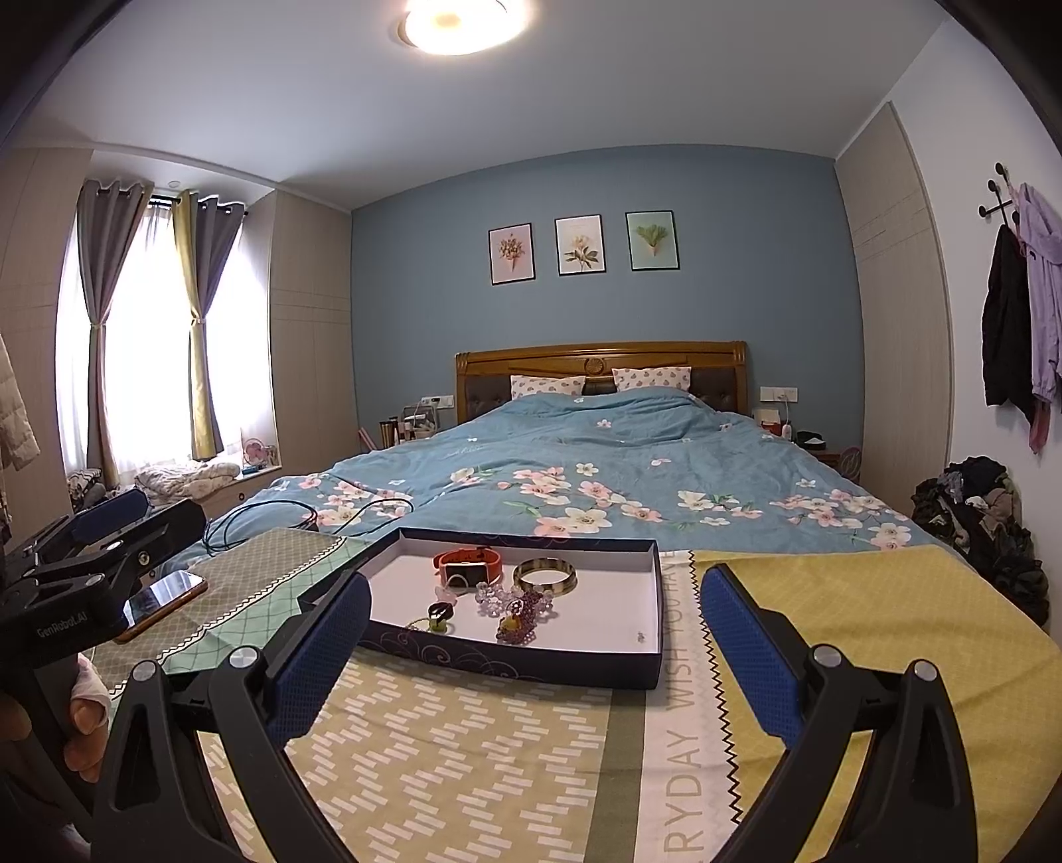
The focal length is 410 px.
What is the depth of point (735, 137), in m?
1.720
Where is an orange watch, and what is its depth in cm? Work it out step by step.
Pixel: (466, 567)
Endpoints: (438, 571), (501, 564)
Size in pixels = √((501 − 438)² + (571 − 564)²) = 63 px
Physical size ≈ 6.3 cm
Distance = focal length × physical size ÷ size in pixels = 410 × 6.3 ÷ 63 = 41.0 cm
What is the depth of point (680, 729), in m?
0.193
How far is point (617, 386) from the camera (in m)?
2.237
